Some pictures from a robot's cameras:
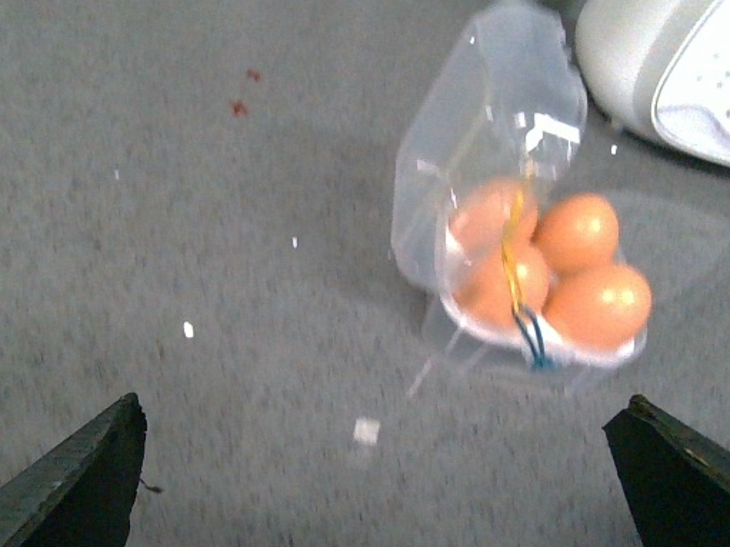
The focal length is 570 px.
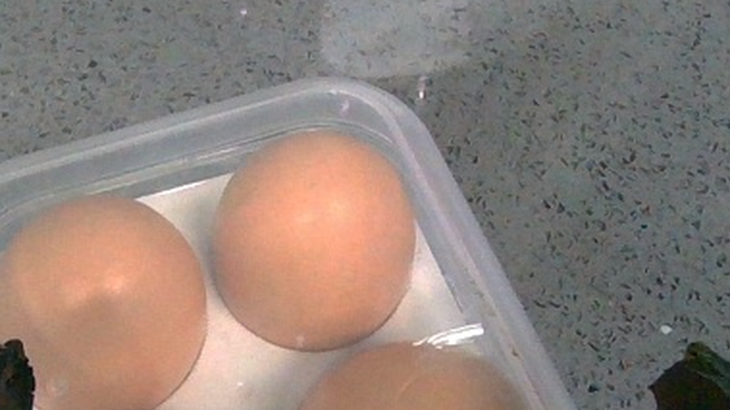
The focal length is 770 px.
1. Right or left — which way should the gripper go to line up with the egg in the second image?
left
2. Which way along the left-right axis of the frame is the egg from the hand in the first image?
right
